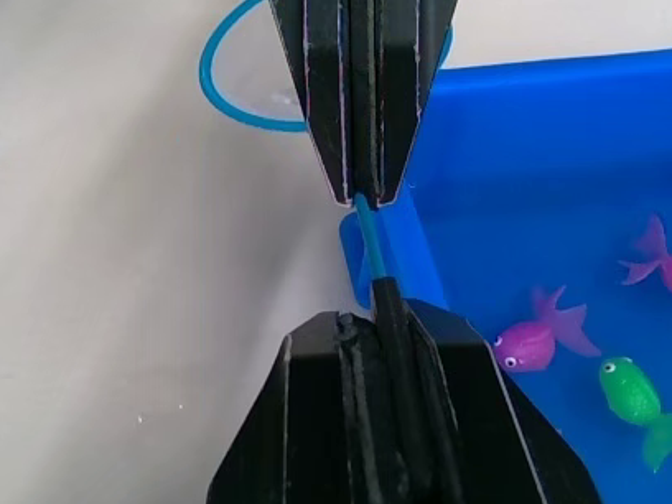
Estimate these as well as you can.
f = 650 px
<question>In the actual world, the surface at (358,71) is how far from the surface at (361,124)?</question>
<answer>0.9 cm</answer>
<question>Estimate depth: the surface at (361,124).</question>
<answer>10.8 cm</answer>
<question>nearer the camera? the surface at (228,213) or the surface at (597,369)</question>
<answer>the surface at (597,369)</answer>
